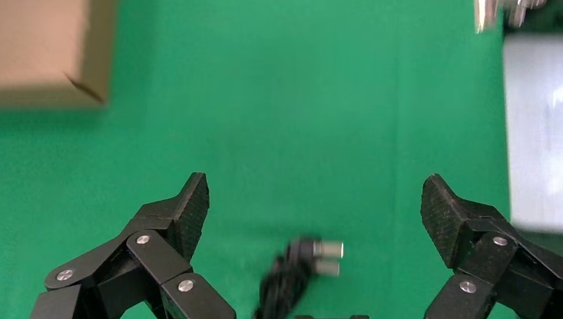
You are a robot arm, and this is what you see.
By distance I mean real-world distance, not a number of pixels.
Give an estimate of the distance between pixel <175, 26> and pixel <195, 151>. Answer: 131 mm.
Camera-wise, pixel <400, 290> or pixel <220, 24>, which is closer? Answer: Pixel <400, 290>.
Work out how far pixel <195, 151> is from the camera's viewpoint. Answer: 323 mm.
distance from camera to pixel <175, 26>? Answer: 344 mm.
I'm wondering how far pixel <355, 10> is from pixel <209, 99>. Answer: 175 mm.
Pixel <44, 142> — depth? Answer: 330 mm.
From where this photo was taken, how far away is pixel <209, 99>? Answer: 331 mm.
